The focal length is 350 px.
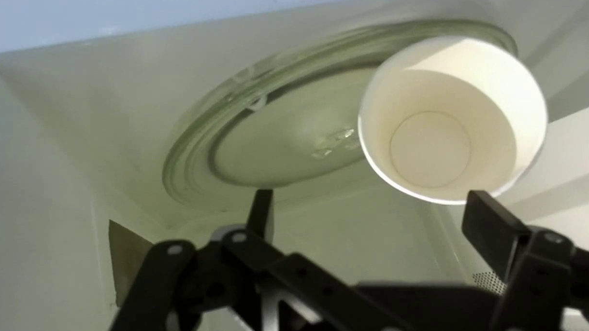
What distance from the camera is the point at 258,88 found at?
0.185 metres

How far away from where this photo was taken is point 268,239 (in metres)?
0.138

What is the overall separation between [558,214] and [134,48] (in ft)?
1.028

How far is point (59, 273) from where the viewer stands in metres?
0.144

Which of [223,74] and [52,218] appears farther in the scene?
[223,74]

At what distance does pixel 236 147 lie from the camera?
0.793 ft

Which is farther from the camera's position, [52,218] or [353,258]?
[353,258]

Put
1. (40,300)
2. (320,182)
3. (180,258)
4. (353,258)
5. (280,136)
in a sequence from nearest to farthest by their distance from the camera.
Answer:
(180,258) → (40,300) → (280,136) → (320,182) → (353,258)

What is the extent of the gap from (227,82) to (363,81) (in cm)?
8.5

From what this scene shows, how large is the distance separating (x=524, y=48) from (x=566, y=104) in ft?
0.211

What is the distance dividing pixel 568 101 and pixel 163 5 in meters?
0.282

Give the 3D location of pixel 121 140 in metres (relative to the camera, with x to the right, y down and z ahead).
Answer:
(-0.095, -0.014, 0.198)

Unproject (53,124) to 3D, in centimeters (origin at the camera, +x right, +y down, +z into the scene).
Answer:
(-11.1, -1.9, 16.6)

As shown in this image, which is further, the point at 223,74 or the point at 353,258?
the point at 353,258

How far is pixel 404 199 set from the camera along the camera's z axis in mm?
457

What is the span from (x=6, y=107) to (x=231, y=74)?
91 mm

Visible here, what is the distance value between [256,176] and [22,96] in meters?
0.178

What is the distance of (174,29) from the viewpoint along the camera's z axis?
142 millimetres

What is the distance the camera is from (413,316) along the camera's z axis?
0.082m

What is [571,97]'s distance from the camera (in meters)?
0.256

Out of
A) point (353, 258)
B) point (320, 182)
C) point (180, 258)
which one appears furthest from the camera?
point (353, 258)

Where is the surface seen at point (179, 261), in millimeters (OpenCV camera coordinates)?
(-33, 28, 102)

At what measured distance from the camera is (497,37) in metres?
0.207
